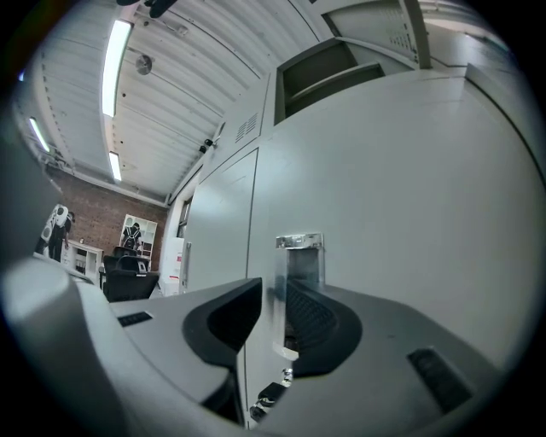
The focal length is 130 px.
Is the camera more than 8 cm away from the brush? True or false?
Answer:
I can't answer that: there isn't a brush in the photo.
